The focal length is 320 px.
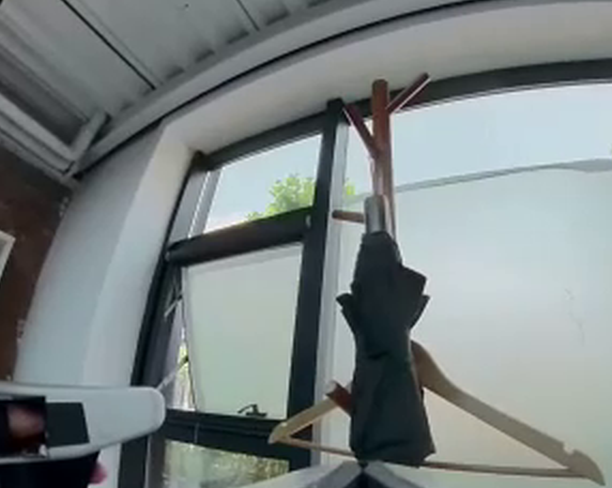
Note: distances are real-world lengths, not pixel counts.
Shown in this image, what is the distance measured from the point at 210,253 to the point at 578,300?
4.863 feet

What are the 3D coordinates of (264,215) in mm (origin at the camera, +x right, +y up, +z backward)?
(-199, 139, -1576)

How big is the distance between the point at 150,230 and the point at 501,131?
1.662 metres

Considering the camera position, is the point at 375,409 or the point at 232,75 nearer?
the point at 375,409

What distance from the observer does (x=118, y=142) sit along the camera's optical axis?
6.798ft

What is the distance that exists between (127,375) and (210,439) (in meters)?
0.575

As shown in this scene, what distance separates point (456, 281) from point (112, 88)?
2.293 meters

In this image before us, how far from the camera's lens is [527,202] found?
0.949 m

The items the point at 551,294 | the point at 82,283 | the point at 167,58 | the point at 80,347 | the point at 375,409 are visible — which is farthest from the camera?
the point at 167,58

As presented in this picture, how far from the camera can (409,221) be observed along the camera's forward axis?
3.753ft

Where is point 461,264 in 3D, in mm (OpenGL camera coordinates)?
(499, -54, -968)

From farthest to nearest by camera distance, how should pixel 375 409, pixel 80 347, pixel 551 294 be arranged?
pixel 80 347 > pixel 551 294 > pixel 375 409

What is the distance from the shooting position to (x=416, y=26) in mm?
1178

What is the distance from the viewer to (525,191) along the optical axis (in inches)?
38.22

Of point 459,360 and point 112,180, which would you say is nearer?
point 459,360

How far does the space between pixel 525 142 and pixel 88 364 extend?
6.395 ft

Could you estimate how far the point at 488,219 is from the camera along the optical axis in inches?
39.05

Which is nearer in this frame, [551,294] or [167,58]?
[551,294]

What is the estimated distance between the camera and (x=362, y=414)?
246 mm

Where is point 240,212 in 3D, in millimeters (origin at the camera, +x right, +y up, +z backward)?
(-332, 160, -1679)

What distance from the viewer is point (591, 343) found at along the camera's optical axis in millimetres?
653

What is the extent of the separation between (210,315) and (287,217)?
594 millimetres

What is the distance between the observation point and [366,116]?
1520 millimetres
